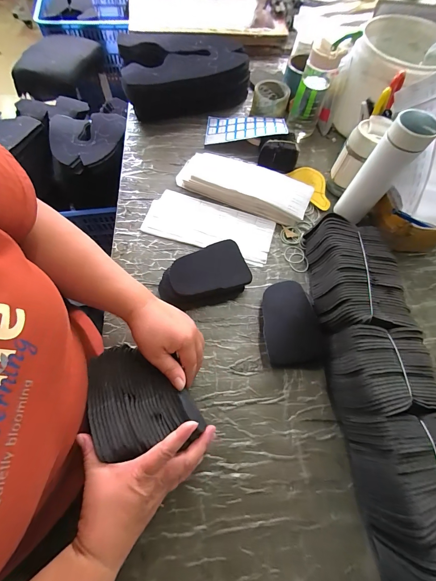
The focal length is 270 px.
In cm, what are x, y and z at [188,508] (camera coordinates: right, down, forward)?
(-4.0, 28.7, 39.8)

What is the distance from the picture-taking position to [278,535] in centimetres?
39.6

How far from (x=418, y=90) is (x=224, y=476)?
0.73 meters

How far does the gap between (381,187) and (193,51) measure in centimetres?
56.7

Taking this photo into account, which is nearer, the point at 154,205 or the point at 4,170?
the point at 4,170

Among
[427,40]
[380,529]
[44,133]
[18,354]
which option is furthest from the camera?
[44,133]

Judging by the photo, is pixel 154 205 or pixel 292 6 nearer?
pixel 154 205

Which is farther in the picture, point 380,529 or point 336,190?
point 336,190

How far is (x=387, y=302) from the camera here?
1.450 ft

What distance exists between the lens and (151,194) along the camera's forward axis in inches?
23.00

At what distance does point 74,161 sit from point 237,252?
0.53m

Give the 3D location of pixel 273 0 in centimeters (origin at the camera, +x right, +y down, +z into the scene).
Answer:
(17.2, -90.3, 75.3)

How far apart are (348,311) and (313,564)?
32.7cm

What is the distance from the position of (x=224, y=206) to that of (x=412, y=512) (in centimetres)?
53.9

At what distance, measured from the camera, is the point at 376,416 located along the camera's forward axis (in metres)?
0.37

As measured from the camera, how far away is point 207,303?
1.625ft

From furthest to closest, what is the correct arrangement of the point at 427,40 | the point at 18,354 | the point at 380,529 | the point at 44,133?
the point at 44,133 > the point at 427,40 > the point at 380,529 > the point at 18,354

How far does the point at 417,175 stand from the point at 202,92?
50.1 cm

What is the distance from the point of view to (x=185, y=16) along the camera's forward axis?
0.89 m

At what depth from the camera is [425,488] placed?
1.116ft

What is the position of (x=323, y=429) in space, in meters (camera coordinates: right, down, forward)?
(0.161, 0.208, 0.444)

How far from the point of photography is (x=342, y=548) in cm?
39.4

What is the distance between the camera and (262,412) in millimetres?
448
